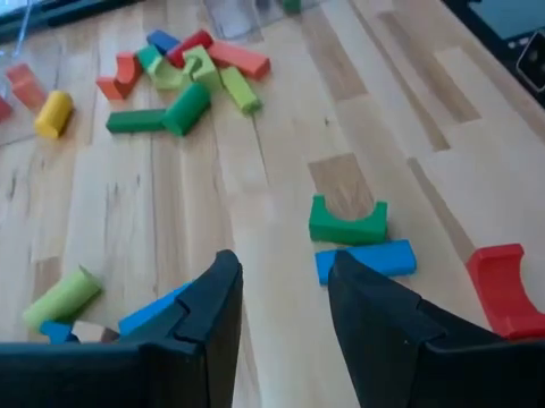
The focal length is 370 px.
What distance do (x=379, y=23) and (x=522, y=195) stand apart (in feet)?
0.94

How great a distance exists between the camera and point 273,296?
1.006ft

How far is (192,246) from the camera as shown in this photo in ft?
1.13

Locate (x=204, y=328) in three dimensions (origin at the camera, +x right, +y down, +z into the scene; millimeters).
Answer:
(-12, 21, 62)

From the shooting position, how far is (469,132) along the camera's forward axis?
368mm

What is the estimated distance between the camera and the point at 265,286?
0.31 meters

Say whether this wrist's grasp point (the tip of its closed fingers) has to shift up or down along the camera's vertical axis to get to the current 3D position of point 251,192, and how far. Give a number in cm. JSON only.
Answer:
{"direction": "up", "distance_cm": 3.2}

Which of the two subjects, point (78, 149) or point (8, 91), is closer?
point (78, 149)

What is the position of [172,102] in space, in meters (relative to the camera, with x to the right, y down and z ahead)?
(-0.129, -0.129, 0.462)

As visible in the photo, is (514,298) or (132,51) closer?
(514,298)

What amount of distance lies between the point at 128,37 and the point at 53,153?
0.772ft

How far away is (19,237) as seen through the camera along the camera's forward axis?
379 millimetres

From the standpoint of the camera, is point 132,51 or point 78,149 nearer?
point 78,149

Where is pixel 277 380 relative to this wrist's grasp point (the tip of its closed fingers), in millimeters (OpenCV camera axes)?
(0, 111, 162)

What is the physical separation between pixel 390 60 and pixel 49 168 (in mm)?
429

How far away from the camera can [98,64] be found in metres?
0.54

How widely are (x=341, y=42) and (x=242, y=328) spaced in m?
0.37

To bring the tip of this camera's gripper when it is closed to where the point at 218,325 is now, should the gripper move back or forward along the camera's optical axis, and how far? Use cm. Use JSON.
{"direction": "back", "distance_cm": 4.3}

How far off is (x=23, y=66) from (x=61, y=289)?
35.7 centimetres

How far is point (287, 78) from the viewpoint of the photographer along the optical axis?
451 millimetres

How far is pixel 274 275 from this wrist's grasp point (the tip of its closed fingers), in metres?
0.21

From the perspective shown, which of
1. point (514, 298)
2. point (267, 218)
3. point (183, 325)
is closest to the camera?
point (183, 325)

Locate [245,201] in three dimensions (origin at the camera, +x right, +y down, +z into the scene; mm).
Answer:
(-27, -3, 363)

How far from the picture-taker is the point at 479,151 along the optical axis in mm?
354

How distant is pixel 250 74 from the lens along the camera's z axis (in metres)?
0.45

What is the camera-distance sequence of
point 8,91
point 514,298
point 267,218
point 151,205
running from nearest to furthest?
1. point 514,298
2. point 267,218
3. point 151,205
4. point 8,91

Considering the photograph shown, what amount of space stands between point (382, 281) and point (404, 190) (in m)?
0.28
